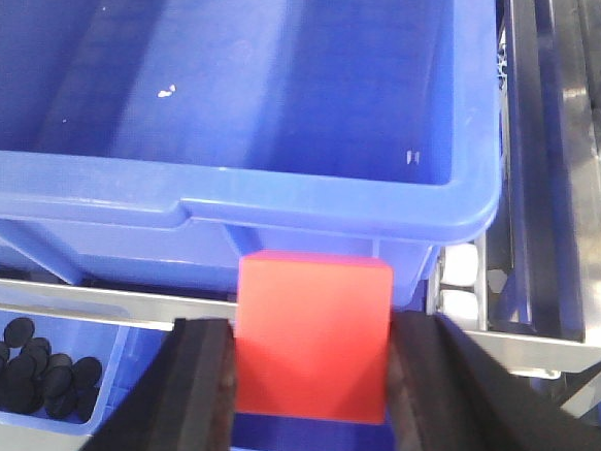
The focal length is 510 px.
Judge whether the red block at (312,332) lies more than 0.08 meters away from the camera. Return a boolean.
True
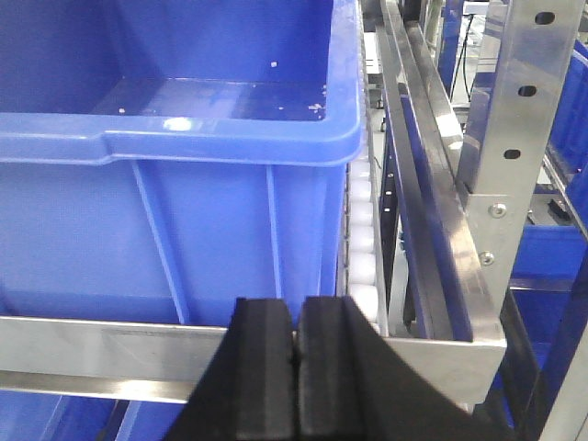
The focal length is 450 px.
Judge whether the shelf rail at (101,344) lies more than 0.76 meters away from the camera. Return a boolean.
False
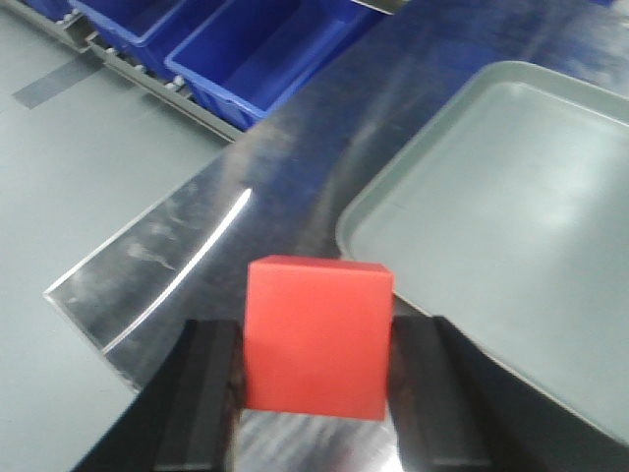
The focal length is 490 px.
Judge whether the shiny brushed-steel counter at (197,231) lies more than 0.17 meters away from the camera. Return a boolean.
True
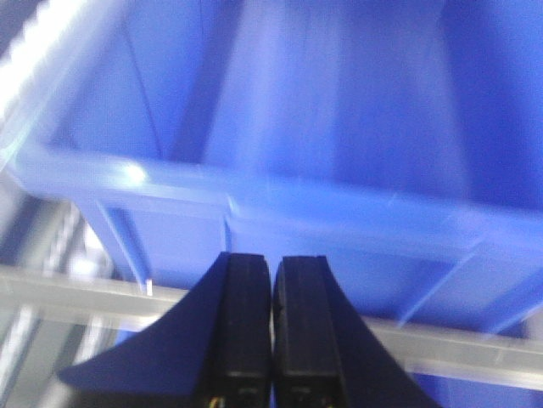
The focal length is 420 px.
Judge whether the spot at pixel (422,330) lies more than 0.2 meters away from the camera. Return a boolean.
True
